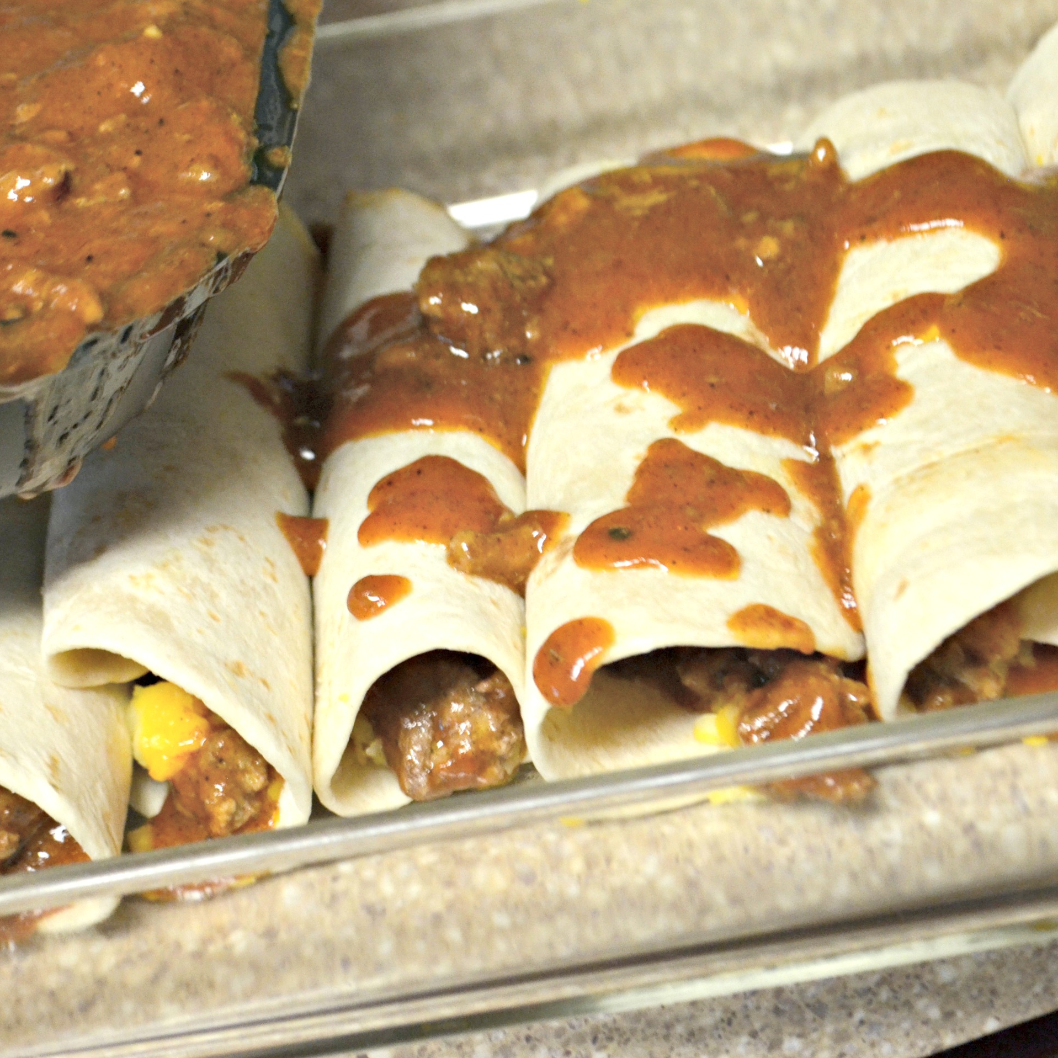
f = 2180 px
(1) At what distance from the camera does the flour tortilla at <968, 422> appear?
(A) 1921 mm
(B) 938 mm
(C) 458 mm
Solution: C
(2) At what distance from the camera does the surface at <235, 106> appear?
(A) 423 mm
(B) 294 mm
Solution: A
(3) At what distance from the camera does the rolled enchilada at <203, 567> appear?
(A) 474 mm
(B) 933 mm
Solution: A
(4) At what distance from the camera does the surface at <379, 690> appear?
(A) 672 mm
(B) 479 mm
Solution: B
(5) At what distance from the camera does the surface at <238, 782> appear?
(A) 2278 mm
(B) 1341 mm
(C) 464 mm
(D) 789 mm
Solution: C
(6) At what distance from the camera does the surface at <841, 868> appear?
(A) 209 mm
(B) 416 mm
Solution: B
